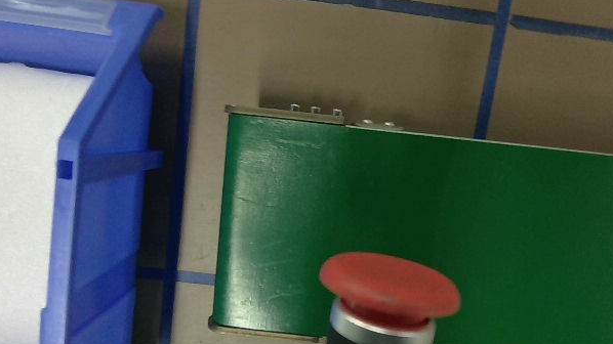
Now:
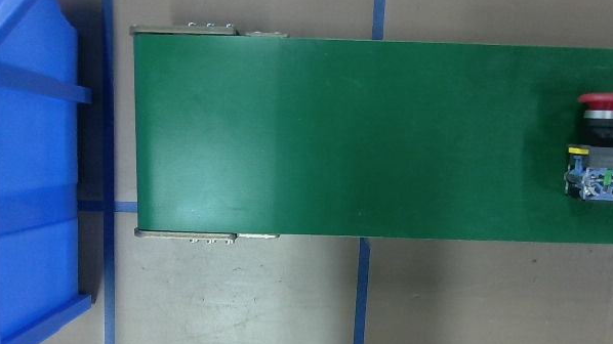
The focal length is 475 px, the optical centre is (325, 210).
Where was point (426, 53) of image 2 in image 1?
[553, 163]
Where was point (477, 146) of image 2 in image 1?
[594, 267]
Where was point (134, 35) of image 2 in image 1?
[230, 114]
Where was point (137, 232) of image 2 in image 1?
[211, 325]
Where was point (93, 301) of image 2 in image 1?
out of view
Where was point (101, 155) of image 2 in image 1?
[168, 220]
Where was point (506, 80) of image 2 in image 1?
out of view
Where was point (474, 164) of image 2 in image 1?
[588, 285]
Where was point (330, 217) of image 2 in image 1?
hidden
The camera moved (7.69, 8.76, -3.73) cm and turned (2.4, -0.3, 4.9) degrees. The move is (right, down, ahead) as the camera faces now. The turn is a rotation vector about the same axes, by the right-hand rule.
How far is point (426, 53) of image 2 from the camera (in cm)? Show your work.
Same point in image 1: (553, 163)
Lens distortion: small
With the camera's turn undone = (553, 163) rotated by (-2.4, 0.3, -4.9) degrees = (551, 164)
Parallax in x = 551 - 426 = 125 px
Pixels from centre = 551 - 325 = 226 px
Depth = (focal length × move right - pixels from centre × move ahead) / parallax = (475 × 7.69 - 226 × (-3.73)) / 125 = (3652.75 - (-842.98)) / 125 = 4495.73 / 125 = 36.0 cm
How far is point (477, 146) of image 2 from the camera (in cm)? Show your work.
Same point in image 1: (594, 267)
Lens distortion: small
With the camera's turn undone = (594, 267) rotated by (-2.4, 0.3, -4.9) degrees = (603, 264)
Parallax in x = 603 - 477 = 126 px
Pixels from centre = 603 - 325 = 278 px
Depth = (focal length × move right - pixels from centre × move ahead) / parallax = (475 × 7.69 - 278 × (-3.73)) / 126 = (3652.75 - (-1036.94)) / 126 = 4689.69 / 126 = 37.2 cm
